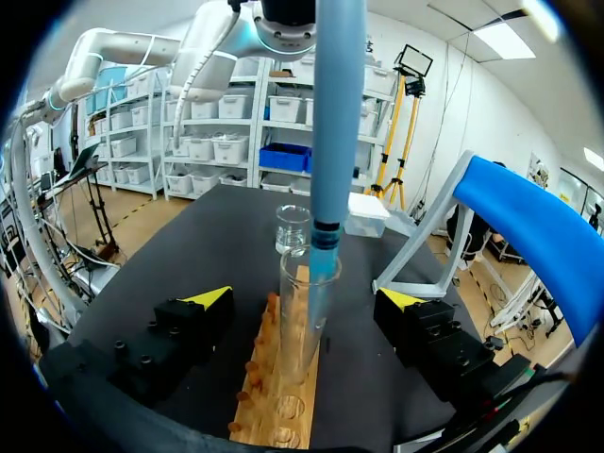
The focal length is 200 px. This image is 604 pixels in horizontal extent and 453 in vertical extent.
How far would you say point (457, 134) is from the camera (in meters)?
1.848

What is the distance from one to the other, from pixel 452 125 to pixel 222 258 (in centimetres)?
279.7

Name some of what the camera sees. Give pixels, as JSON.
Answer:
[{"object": "clear test tube", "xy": [304, 311]}, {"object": "glass beaker", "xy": [292, 228]}]

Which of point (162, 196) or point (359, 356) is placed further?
point (162, 196)

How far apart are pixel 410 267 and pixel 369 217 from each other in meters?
0.153

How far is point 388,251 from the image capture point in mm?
438

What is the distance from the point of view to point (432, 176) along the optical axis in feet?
7.036

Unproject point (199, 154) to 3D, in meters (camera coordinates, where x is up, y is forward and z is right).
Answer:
(0.657, 1.700, -1.056)

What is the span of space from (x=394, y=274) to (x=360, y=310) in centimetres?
8.2

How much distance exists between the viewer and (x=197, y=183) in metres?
1.908

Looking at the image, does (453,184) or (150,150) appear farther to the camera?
(150,150)

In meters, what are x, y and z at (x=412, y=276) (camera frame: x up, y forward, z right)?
(-0.119, 0.366, 0.226)

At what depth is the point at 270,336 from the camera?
21.3cm

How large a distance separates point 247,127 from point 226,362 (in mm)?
2271

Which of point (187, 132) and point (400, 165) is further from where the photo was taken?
point (187, 132)

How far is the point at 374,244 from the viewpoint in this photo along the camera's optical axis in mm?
459

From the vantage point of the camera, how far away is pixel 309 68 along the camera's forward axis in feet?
4.535

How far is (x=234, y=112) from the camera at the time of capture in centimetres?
158.3
